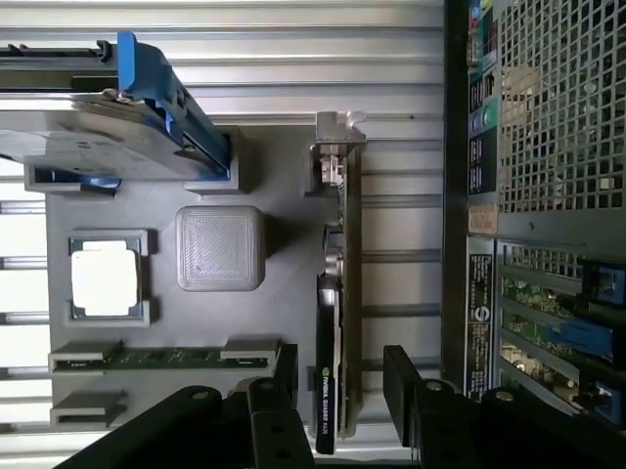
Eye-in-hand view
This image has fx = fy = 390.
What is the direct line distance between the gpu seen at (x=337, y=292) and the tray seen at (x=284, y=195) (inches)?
3.8 inches
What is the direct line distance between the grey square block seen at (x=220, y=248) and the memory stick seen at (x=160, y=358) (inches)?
6.4 inches
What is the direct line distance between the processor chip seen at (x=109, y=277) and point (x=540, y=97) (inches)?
10.4 inches
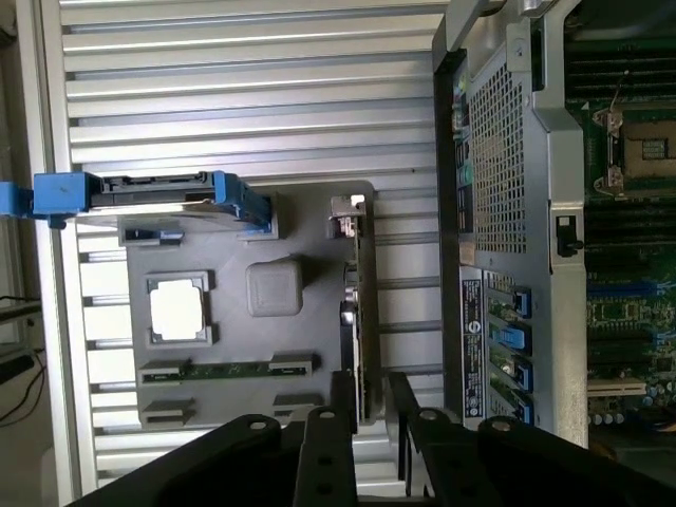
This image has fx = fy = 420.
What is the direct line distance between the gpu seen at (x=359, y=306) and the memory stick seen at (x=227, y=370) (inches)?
5.5 inches
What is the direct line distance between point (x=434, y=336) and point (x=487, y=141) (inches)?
6.9 inches
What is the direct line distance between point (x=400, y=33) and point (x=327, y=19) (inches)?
2.5 inches
